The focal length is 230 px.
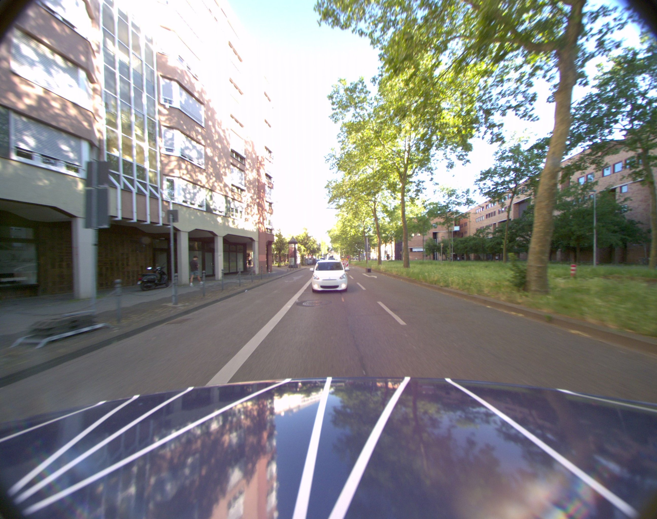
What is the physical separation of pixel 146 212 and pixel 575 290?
17.6 m

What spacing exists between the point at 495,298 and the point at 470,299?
68 cm

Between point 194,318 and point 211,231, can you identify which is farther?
point 211,231

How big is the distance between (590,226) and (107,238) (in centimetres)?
4402

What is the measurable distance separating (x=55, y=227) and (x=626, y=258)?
62.0 metres

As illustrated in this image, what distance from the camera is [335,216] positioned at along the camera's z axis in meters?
39.4

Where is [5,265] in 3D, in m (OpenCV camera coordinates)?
(-11.88, 0.12, 8.46)

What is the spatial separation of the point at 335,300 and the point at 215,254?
14.9 metres

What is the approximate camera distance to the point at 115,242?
12005 mm

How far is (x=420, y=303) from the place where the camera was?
26.9 ft

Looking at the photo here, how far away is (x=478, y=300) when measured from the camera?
756 cm

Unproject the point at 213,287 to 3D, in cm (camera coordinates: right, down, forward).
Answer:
(-663, 146, 1317)

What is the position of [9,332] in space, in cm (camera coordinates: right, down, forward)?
(-739, 162, 532)

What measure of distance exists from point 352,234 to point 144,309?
46.2m

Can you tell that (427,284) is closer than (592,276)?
Yes

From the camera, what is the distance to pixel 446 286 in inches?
406

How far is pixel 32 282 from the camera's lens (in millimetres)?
9393

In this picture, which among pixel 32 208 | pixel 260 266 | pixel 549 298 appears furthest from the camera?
pixel 260 266

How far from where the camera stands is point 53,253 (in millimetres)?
9709

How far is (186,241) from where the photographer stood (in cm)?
1350

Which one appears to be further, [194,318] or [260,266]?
[260,266]

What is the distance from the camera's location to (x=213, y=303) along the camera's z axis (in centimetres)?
862

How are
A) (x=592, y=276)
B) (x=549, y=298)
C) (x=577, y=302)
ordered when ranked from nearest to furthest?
(x=577, y=302), (x=549, y=298), (x=592, y=276)
